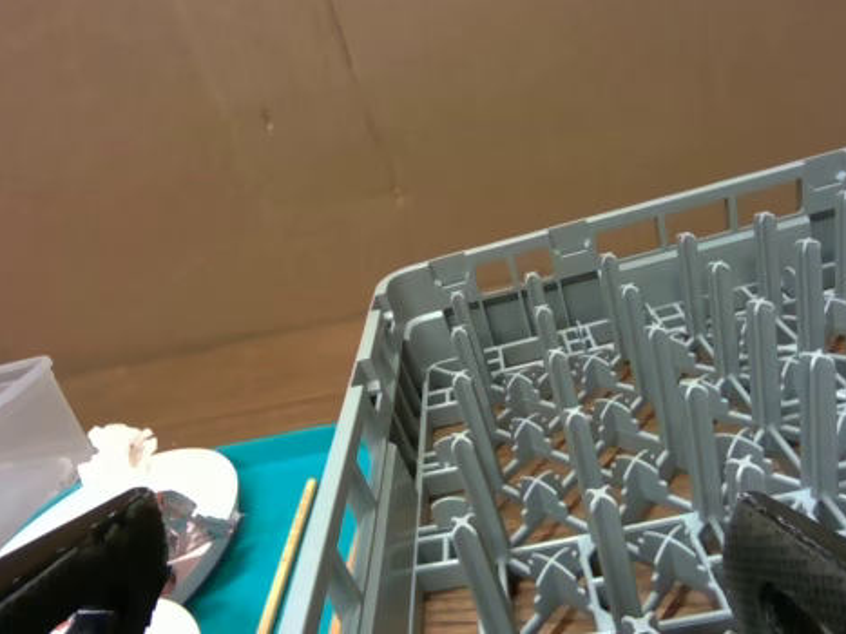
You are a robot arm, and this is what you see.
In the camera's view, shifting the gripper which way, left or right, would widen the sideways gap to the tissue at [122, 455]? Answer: right
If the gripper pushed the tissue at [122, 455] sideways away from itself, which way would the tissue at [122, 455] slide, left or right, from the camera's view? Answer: left
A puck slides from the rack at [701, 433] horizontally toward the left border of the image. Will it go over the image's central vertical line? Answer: yes
